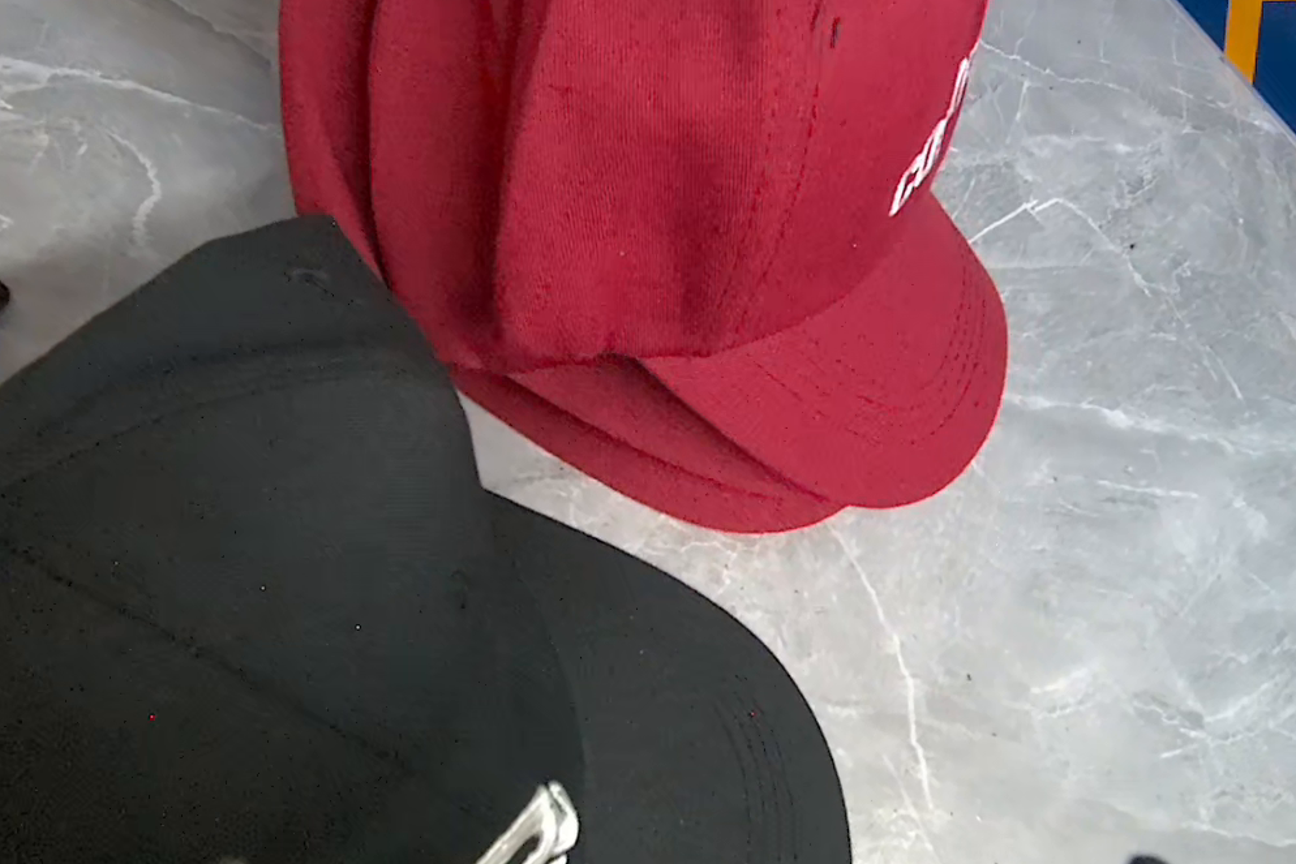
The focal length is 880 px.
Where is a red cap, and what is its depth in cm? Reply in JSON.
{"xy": [751, 21], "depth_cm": 17.3}
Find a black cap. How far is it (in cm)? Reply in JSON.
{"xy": [213, 635], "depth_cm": 13.0}
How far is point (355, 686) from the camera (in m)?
0.138
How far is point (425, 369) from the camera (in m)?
0.173
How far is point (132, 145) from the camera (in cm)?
26.3
